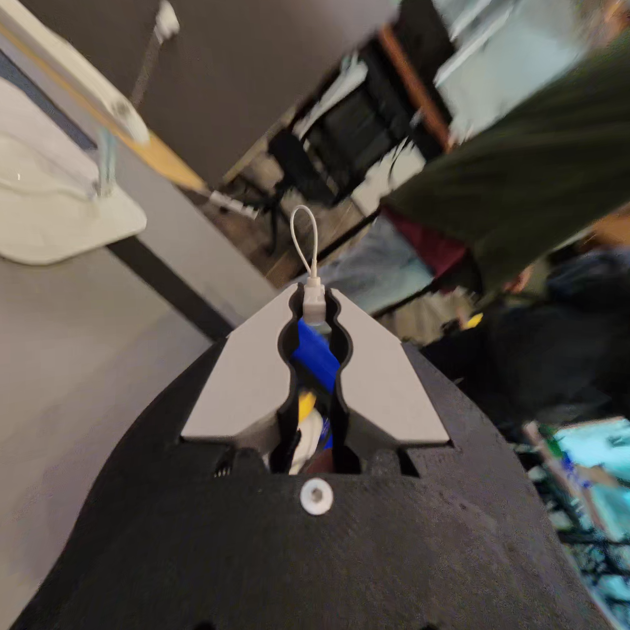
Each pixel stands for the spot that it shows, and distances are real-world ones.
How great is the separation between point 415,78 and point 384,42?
7.06 inches

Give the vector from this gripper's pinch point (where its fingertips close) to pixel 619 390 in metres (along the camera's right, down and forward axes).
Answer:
(0.896, 0.237, 0.627)

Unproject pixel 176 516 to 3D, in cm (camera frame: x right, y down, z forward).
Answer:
(-2.4, 3.6, 4.7)

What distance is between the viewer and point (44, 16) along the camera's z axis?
180mm

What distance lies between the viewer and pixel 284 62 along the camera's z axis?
25.0 centimetres

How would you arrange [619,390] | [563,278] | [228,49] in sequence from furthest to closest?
1. [563,278]
2. [619,390]
3. [228,49]

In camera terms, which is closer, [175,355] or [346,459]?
[175,355]

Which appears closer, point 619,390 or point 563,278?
point 619,390

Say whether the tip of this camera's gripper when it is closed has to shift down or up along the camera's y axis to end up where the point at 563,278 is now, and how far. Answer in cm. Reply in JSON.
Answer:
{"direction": "up", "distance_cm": 11.3}

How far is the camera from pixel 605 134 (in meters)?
0.507

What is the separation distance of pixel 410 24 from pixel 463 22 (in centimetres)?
276.5

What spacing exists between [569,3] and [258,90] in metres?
4.653

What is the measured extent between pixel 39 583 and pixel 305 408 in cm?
23.2

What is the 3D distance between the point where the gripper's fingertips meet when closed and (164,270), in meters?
0.298

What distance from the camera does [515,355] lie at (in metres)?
0.912

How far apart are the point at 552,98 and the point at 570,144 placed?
122mm

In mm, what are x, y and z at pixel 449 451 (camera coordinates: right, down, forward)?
(31, 32, 61)

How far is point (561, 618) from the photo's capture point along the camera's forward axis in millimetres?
37

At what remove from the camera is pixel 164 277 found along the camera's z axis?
0.358m

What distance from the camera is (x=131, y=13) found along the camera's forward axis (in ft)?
0.656

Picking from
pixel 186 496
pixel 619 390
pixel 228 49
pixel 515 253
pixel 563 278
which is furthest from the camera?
pixel 563 278

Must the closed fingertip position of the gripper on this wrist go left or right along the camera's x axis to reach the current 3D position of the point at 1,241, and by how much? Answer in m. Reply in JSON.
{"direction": "left", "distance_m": 0.293}

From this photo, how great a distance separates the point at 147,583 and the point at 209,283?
40.5cm

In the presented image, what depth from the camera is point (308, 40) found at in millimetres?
258

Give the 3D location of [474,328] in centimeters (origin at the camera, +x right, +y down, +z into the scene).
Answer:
(66.7, 5.8, 110.6)

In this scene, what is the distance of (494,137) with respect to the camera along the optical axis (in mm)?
615

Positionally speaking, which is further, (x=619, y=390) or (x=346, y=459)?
(x=619, y=390)
